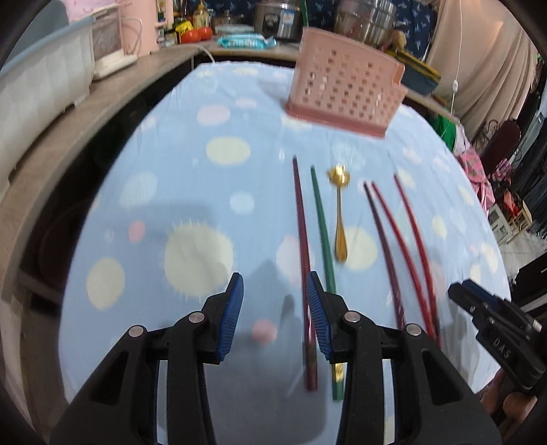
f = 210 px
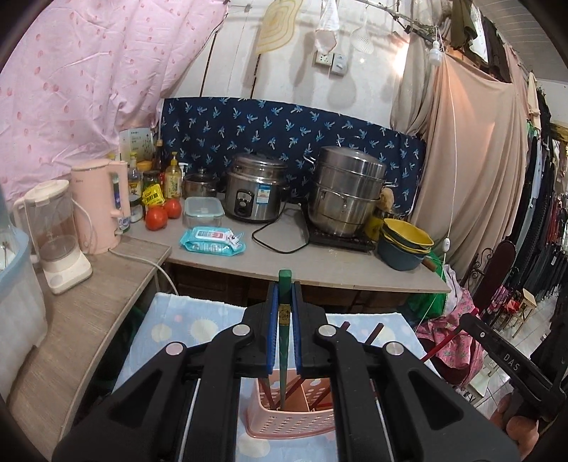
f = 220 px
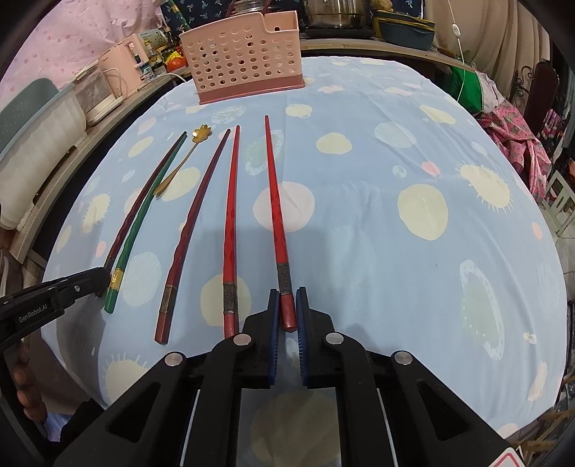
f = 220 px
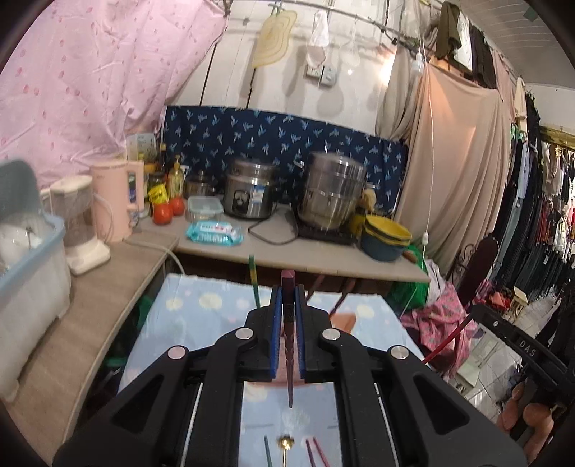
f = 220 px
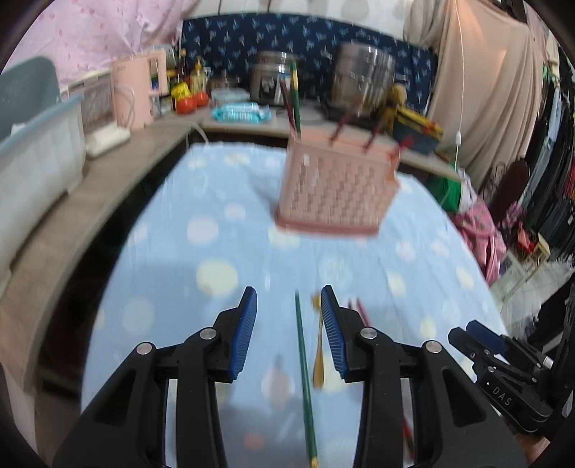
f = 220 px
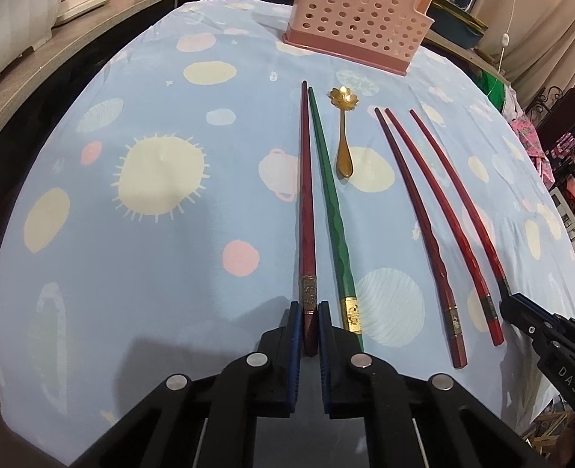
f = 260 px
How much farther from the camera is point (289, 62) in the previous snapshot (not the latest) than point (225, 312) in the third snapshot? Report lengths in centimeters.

60.6 centimeters

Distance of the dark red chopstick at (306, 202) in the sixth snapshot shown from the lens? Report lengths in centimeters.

15.9 centimeters

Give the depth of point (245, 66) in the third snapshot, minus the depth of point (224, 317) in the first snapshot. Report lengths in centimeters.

18.3 centimeters

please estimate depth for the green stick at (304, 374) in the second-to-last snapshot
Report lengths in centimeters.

19.8 centimeters

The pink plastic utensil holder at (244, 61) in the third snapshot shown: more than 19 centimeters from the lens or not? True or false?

True

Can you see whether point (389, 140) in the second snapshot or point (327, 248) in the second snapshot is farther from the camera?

Point (389, 140) in the second snapshot

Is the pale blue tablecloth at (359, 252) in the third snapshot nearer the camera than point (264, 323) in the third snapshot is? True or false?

False

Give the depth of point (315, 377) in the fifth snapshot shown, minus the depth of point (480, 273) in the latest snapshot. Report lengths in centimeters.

3.9 centimeters

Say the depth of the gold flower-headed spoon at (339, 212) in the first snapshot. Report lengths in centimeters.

21.2 centimeters

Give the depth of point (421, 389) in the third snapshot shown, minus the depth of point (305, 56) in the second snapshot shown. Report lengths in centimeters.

-85.7 centimeters

